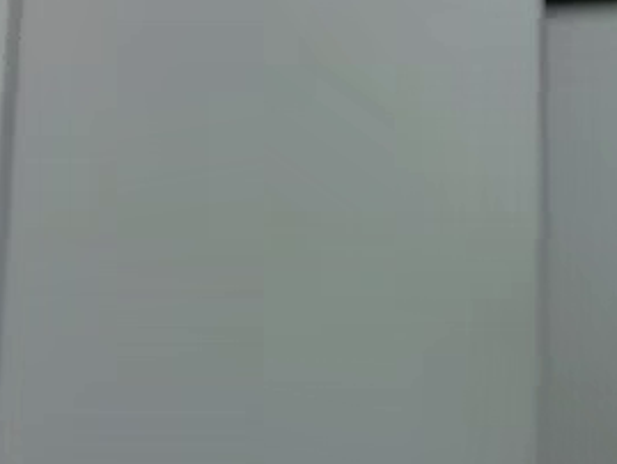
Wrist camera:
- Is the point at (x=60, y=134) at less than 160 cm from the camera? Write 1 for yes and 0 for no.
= 1
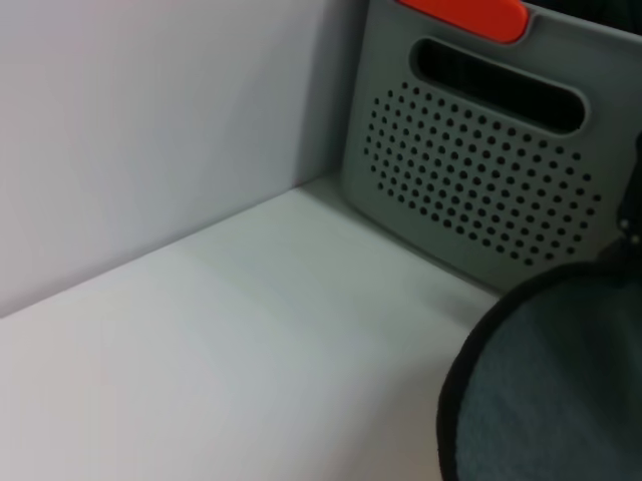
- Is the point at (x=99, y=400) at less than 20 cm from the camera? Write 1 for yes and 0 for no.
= 0
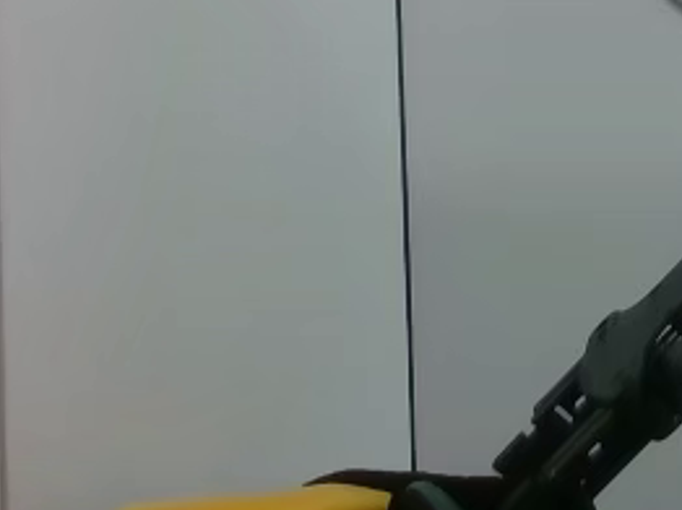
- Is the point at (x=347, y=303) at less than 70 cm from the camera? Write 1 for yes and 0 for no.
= 0
